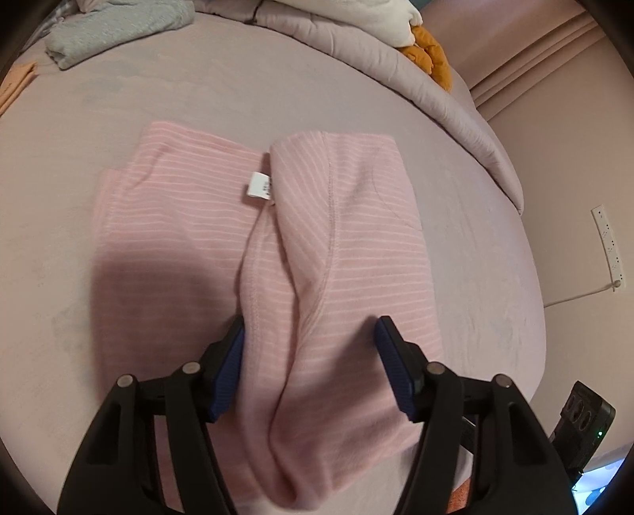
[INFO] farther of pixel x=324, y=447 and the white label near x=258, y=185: The white label near x=258, y=185
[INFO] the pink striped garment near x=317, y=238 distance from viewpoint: 130 mm
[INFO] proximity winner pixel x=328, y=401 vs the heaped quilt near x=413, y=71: Pixel x=328, y=401
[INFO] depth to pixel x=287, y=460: 95 mm
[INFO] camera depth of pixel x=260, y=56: 246 mm
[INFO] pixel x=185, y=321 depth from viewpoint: 114 mm
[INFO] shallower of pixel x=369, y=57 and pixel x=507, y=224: Pixel x=369, y=57
